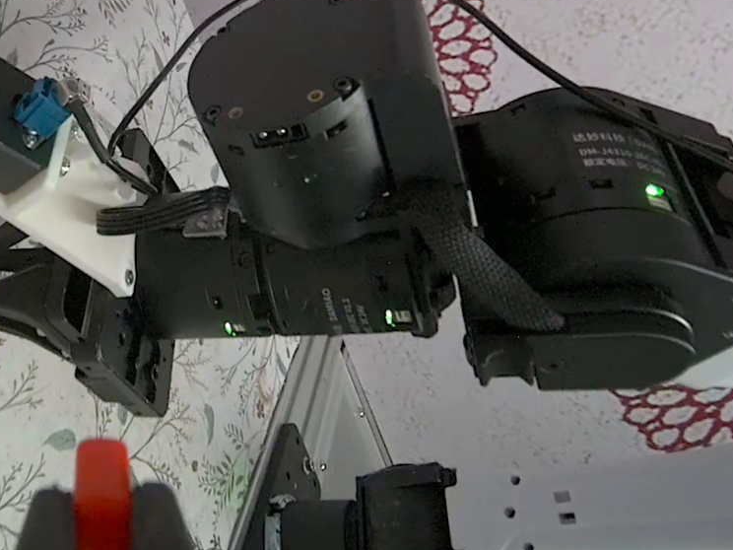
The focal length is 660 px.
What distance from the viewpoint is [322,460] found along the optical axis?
2.296 ft

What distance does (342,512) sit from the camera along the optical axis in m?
0.549

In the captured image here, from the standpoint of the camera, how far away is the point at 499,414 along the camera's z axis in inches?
35.07

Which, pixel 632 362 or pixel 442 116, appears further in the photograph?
pixel 632 362

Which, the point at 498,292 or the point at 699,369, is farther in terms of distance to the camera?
the point at 699,369

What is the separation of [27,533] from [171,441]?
0.397m

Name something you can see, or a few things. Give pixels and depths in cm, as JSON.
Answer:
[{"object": "small red plastic cap", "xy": [101, 528], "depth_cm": 8.5}]

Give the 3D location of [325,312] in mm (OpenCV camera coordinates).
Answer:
(-16, 12, 247)

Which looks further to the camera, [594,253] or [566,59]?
[566,59]

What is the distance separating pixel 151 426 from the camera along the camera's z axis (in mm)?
435

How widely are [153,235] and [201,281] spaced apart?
0.96 inches

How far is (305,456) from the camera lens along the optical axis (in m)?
0.648

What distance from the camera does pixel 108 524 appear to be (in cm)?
8.5

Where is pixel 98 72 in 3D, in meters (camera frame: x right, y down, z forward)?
(-0.189, -0.135, 0.444)

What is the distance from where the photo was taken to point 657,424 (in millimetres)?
865

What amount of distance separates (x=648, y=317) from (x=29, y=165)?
0.621 ft

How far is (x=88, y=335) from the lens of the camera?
241 millimetres

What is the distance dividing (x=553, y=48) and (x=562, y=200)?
505 millimetres
